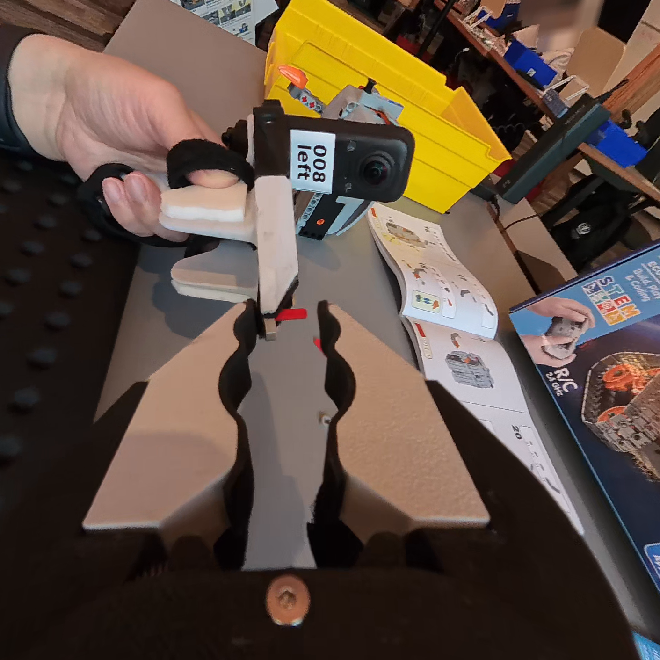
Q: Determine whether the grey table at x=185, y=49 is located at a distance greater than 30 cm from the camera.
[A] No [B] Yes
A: B
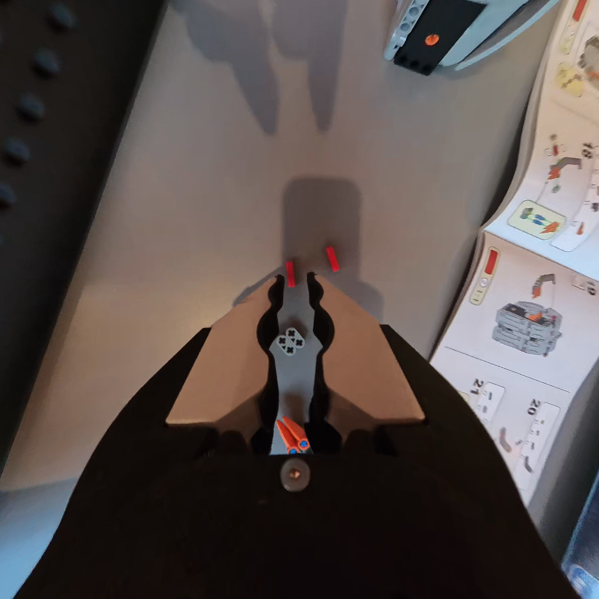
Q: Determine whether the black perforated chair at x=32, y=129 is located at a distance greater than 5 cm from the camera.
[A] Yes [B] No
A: A
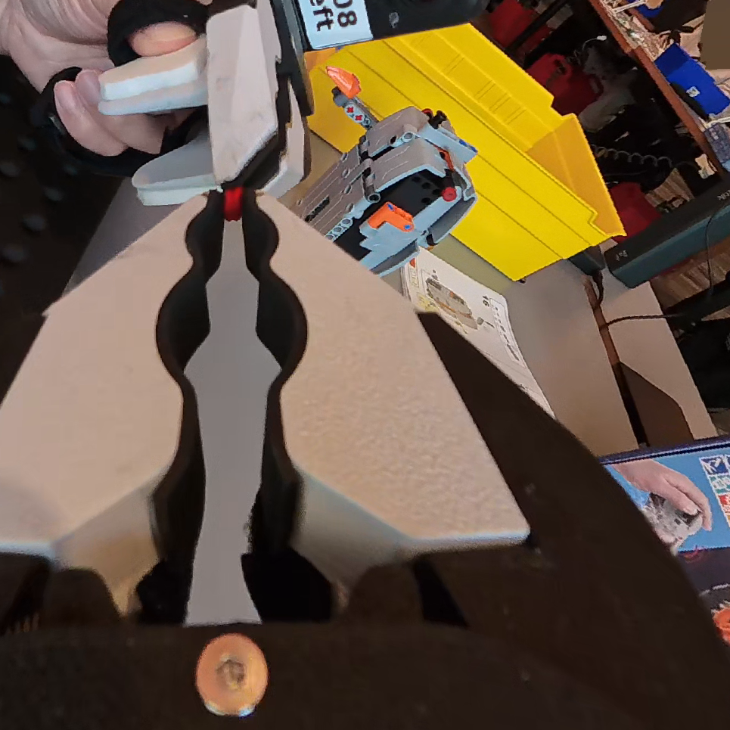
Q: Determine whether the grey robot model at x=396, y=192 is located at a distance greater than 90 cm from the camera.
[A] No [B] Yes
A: A
